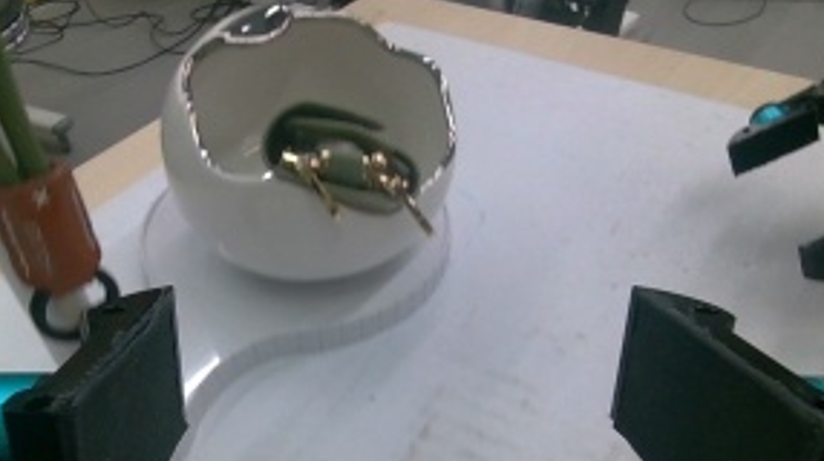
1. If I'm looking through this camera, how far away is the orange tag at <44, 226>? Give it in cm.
Approximately 17 cm.
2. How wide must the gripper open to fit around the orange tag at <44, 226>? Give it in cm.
2 cm
